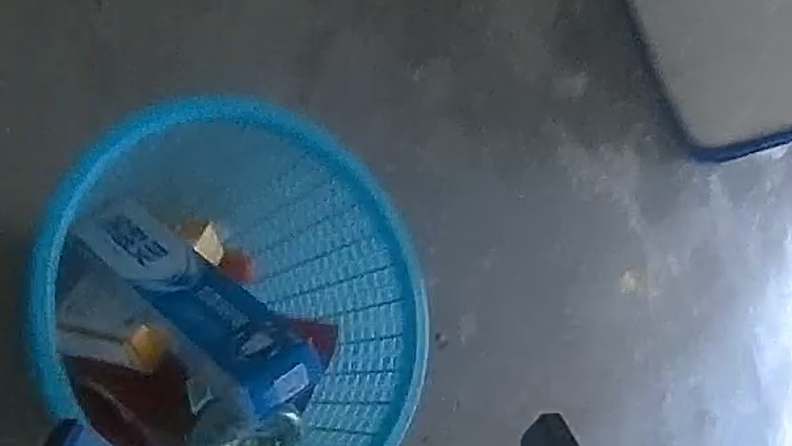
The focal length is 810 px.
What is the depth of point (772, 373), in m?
1.182
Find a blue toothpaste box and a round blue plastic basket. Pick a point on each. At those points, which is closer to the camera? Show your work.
Blue toothpaste box: pixel (239, 348), depth ≈ 40.0 cm
Round blue plastic basket: pixel (282, 188), depth ≈ 52.5 cm
Depths: 40.0 < 52.5
Closer: blue toothpaste box
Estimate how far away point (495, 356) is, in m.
0.832
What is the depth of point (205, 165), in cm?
51.2
